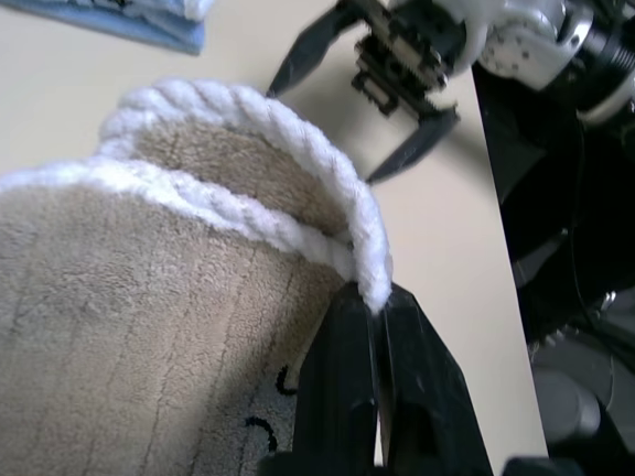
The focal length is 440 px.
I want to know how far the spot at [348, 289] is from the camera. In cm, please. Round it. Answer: 11
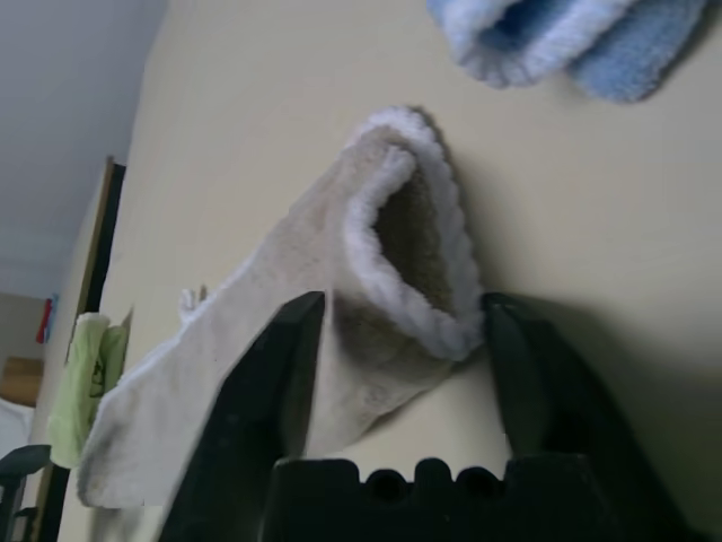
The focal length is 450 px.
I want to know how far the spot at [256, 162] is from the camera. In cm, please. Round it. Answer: 32
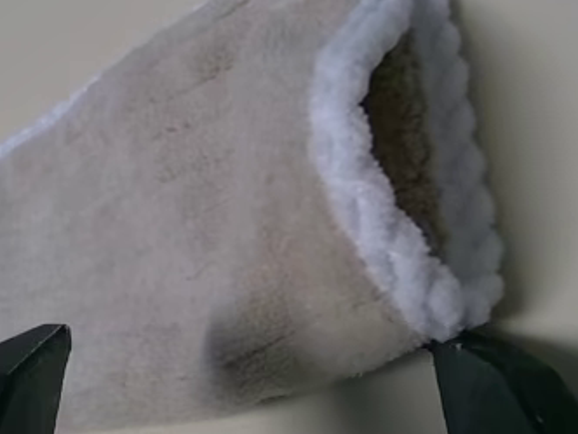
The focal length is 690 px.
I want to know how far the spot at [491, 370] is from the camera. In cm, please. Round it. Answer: 10
